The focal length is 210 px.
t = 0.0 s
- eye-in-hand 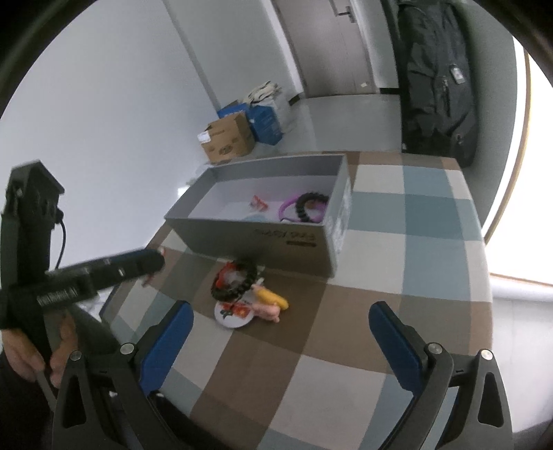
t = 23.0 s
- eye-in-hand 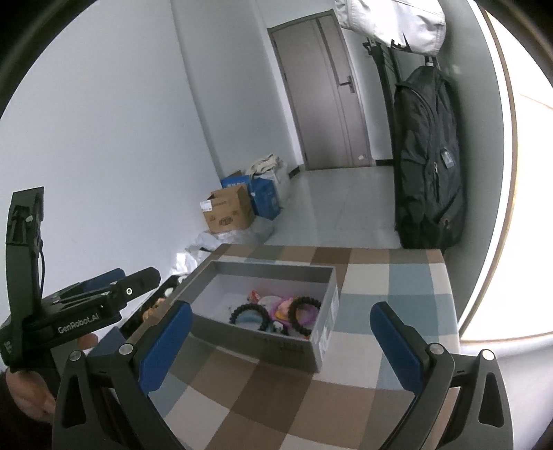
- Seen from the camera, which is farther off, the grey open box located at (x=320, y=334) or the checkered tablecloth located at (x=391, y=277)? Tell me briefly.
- The checkered tablecloth, I'd say.
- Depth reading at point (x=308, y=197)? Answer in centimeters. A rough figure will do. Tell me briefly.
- 179 cm or so.
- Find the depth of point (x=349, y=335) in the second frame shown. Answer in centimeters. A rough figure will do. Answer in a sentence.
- I'd say 21 cm.
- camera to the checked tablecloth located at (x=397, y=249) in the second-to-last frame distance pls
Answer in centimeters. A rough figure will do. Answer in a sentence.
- It's roughly 17 cm from the lens.
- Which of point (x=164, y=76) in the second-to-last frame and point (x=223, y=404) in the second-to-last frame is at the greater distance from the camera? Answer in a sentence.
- Point (x=164, y=76) in the second-to-last frame sits farther back.
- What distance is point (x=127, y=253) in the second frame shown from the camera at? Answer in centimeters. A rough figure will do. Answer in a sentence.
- I'd say 87 cm.
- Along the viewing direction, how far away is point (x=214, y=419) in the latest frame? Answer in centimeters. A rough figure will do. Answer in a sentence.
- Point (x=214, y=419) in the latest frame sits about 15 cm away.
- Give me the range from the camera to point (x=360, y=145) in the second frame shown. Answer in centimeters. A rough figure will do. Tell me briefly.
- Roughly 213 cm.
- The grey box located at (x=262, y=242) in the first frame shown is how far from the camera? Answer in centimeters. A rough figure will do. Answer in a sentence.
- I'd say 17 cm.
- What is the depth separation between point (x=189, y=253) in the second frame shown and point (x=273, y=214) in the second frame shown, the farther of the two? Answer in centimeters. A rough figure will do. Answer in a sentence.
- Depth difference is 43 cm.
